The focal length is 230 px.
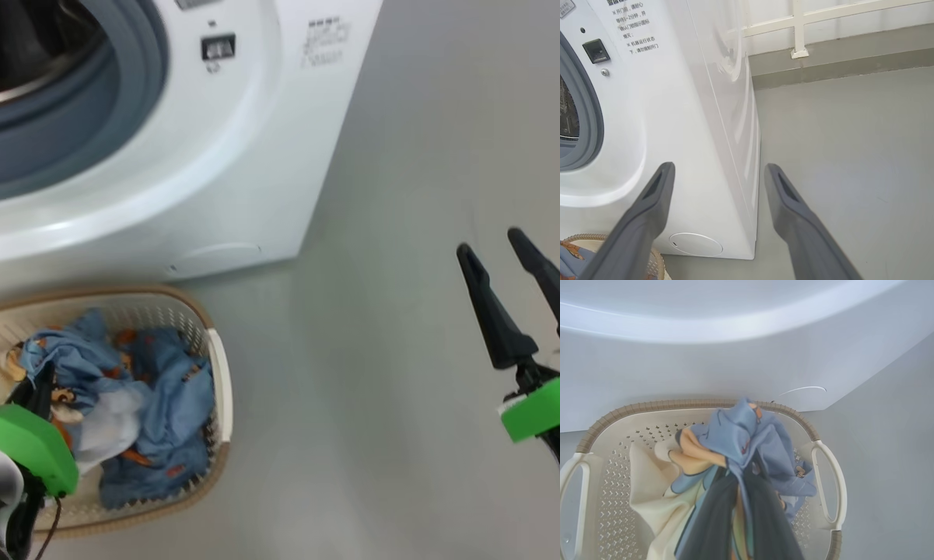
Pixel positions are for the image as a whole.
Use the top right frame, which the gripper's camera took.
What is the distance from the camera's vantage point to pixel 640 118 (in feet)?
0.736

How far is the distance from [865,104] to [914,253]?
0.414 meters

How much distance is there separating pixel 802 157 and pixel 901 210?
0.222 metres

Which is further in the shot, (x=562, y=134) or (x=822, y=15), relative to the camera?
(x=822, y=15)

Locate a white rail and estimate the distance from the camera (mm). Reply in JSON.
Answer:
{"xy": [795, 12], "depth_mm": 775}

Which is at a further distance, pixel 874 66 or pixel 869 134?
pixel 874 66

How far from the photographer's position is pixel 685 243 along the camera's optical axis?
0.409 m

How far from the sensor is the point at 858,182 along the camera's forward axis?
529 mm

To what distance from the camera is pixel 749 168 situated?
0.444m

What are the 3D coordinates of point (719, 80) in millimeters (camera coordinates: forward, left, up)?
(268, 32, 71)

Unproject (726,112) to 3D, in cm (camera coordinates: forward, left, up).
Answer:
(29.7, 2.6, 3.6)

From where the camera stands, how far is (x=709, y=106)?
0.228 meters

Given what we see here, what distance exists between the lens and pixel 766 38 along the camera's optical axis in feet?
2.867

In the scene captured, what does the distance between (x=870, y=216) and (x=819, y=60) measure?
0.557 metres

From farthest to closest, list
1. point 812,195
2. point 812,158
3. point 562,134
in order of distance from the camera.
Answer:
point 812,158
point 812,195
point 562,134

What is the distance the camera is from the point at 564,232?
0.450 m

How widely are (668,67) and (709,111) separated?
0.204 ft

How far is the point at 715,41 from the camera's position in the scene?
0.875ft
